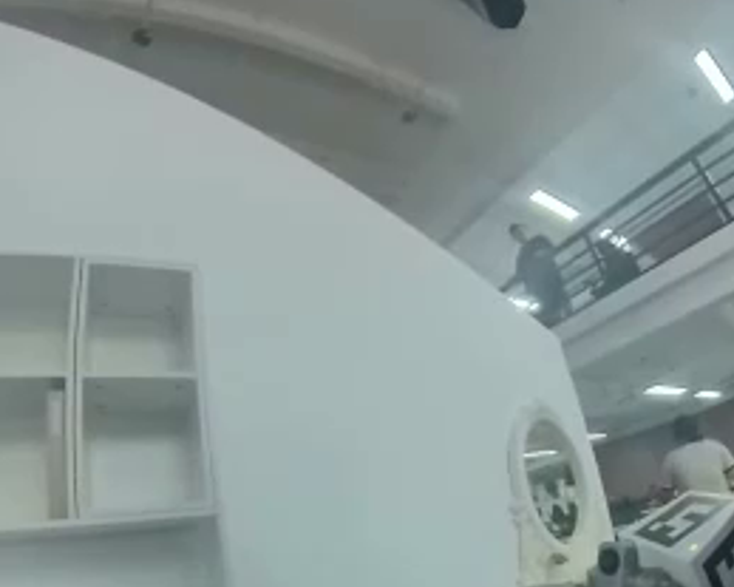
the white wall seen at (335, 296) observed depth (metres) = 1.68
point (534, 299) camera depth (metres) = 5.75
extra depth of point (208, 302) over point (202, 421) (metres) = 0.48
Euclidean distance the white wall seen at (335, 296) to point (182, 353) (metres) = 0.68
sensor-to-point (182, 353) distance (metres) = 1.13
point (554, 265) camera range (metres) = 5.71
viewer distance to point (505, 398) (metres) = 1.95
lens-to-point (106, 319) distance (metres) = 1.14
